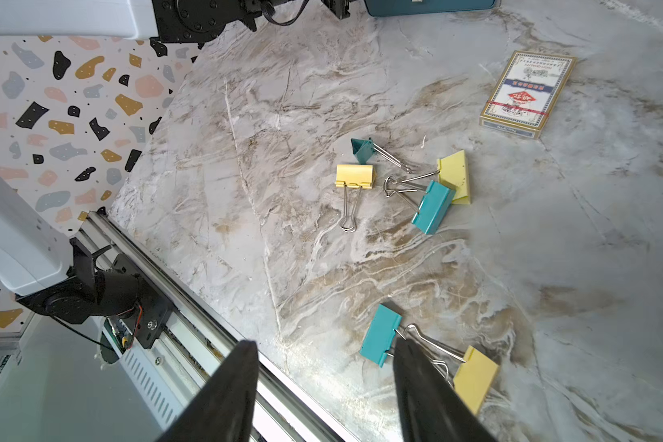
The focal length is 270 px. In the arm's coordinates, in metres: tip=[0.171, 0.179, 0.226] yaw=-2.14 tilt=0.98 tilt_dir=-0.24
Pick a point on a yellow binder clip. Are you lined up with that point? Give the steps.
Yellow binder clip: pixel (352, 174)
Going straight down, the gripper lands at: (424, 342)
Offset right in the image ~ -0.061 m
Offset up in the image ~ 0.181 m
Image right, in the arm's axes = (cos(yaw), sin(yaw)) = (cos(-2.14), sin(-2.14)) = (-0.539, -0.842)
Image up, in the arm's axes = (-sin(yaw), cos(yaw)) = (0.842, -0.539)
Move = offset right * image right + offset up * image up = -0.061 * (-0.539, -0.842) + 0.181 * (0.842, -0.539) = (0.185, -0.046) m
Goal = tip + move = (0.171, 0.179) + (0.185, -0.046) = (0.356, 0.133) m
Length of the move = sqrt(0.185**2 + (-0.046)**2) = 0.191 m
Lined up (within 0.02 m)? 0.191 >= 0.02, so no
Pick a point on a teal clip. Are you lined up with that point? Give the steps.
Teal clip: pixel (379, 336)
Going straight down, the gripper lands at: (424, 342)
Offset right in the image ~ -0.041 m
Offset up in the image ~ 0.005 m
Image right, in the arm's axes = (cos(yaw), sin(yaw)) = (cos(-2.14), sin(-2.14)) = (-0.539, -0.842)
Image up, in the arm's axes = (-sin(yaw), cos(yaw)) = (0.842, -0.539)
Move = offset right * image right + offset up * image up = -0.041 * (-0.539, -0.842) + 0.005 * (0.842, -0.539) = (0.026, 0.032) m
Goal = tip + move = (0.171, 0.179) + (0.026, 0.032) = (0.197, 0.211) m
Length of the move = sqrt(0.026**2 + 0.032**2) = 0.041 m
Lined up (within 0.02 m)? 0.041 >= 0.02, so no
